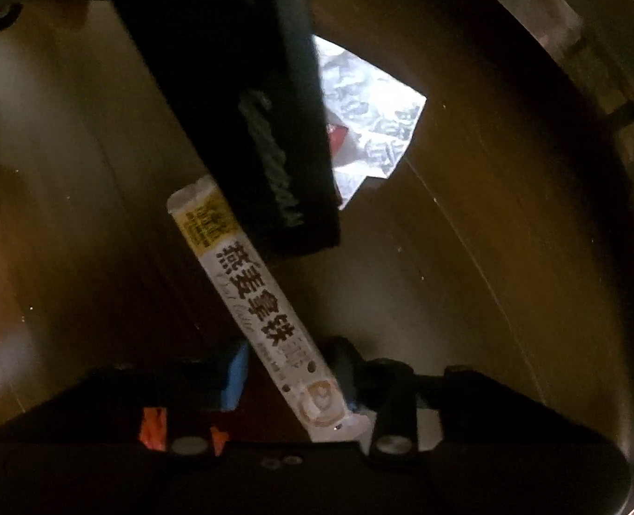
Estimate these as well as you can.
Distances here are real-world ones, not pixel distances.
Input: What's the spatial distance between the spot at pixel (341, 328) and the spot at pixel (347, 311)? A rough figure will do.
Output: 1 cm
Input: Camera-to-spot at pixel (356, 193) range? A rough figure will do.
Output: 18 cm
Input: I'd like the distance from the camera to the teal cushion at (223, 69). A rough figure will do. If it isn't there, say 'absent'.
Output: absent
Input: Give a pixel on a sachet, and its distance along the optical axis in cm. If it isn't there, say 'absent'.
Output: (254, 293), 15 cm
